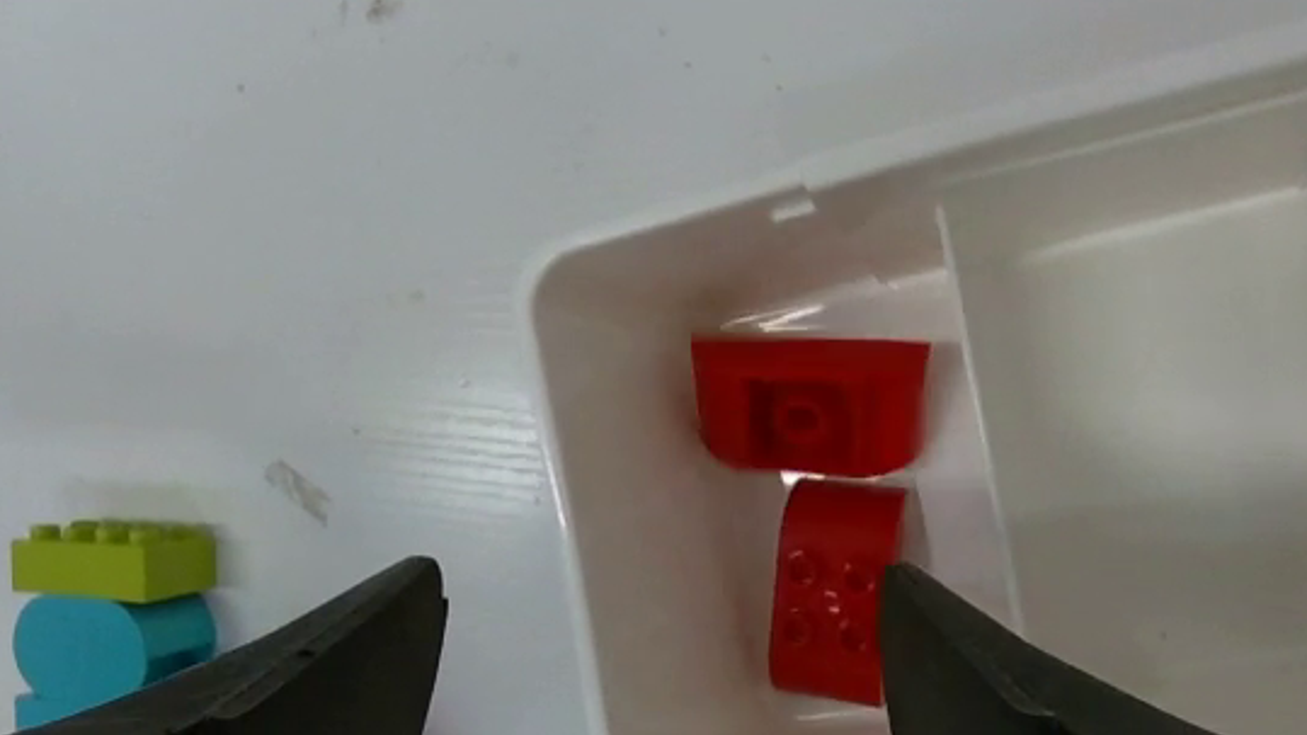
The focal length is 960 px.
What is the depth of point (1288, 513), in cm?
24.0
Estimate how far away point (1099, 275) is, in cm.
25.1
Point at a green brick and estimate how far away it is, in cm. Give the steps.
Position in the image: (86, 559)
Opposite edges: (12, 556), (213, 566)
Span in pixels = √((213 − 12)² + (566 − 556)²) = 201 px
Real span ≈ 7.0 cm
Distance = focal length × real span ÷ span in pixels = 960 × 7.0 ÷ 201 = 33.4 cm
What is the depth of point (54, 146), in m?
0.368
